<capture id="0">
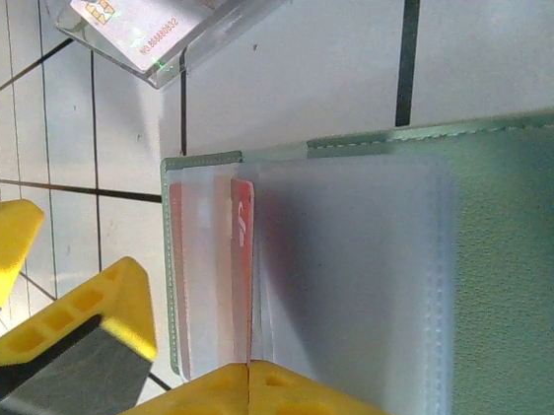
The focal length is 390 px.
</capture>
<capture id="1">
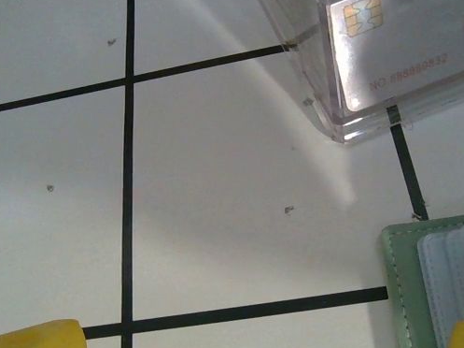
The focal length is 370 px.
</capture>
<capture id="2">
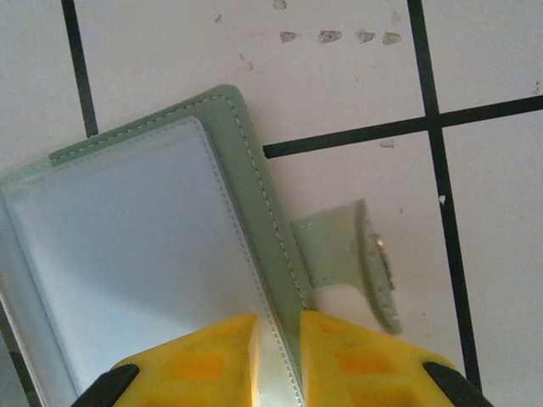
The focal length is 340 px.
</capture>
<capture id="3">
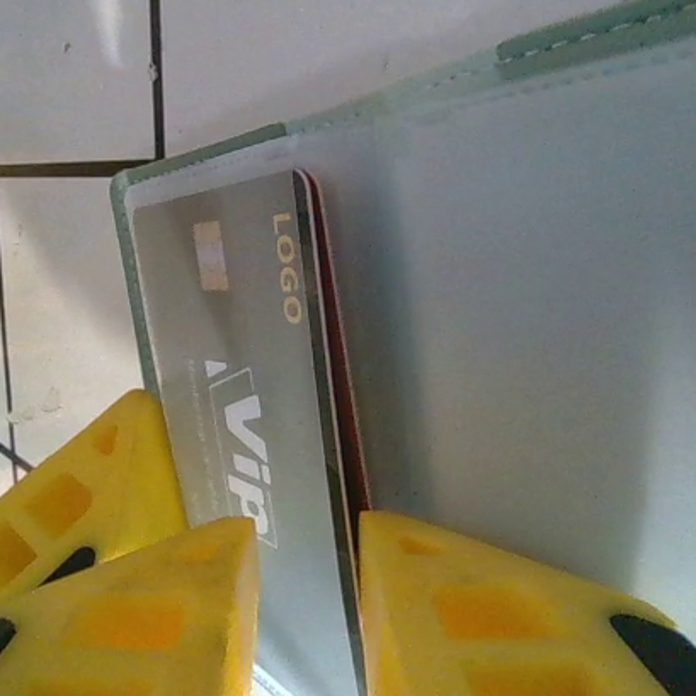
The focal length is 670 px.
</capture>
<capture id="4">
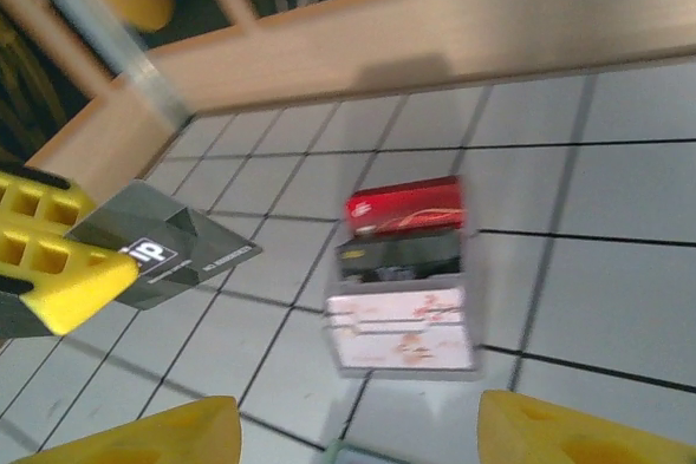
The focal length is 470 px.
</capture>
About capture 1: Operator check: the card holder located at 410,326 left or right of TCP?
right
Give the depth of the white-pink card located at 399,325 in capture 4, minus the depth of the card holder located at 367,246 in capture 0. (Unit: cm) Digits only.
20.9
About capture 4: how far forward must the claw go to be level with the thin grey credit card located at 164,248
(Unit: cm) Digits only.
9.1
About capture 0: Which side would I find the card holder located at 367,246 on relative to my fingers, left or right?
right
